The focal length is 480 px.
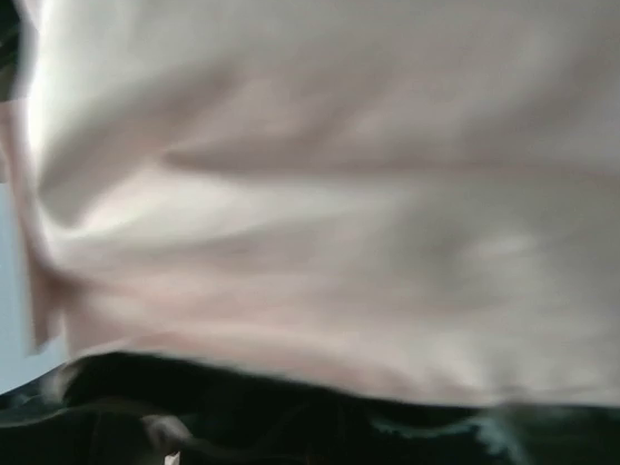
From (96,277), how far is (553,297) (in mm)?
65

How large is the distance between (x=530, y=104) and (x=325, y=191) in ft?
0.09

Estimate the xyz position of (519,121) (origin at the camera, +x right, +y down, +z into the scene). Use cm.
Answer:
(2.5, -1.3, 6.0)

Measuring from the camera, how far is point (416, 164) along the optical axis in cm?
6.3

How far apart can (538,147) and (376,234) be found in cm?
2.2

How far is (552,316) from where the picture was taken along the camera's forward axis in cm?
6.5

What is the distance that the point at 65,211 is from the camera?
0.07m

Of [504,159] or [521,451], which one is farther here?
[504,159]

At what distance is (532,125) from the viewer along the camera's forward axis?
60 mm

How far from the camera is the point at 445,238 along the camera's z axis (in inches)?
2.46

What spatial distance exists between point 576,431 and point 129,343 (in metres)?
0.07

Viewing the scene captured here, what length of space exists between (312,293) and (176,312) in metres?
0.02

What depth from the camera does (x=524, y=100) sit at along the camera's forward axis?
0.06 metres

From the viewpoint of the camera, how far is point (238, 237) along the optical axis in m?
0.07

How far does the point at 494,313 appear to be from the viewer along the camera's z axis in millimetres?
67

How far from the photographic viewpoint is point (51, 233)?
6.9 centimetres

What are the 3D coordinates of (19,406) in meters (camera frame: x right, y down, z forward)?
(-0.043, 0.026, 0.067)

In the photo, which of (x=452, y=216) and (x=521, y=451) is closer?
(x=521, y=451)

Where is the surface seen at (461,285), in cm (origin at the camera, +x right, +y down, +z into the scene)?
(2.0, 0.7, 6.5)

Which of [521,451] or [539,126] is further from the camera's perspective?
[539,126]
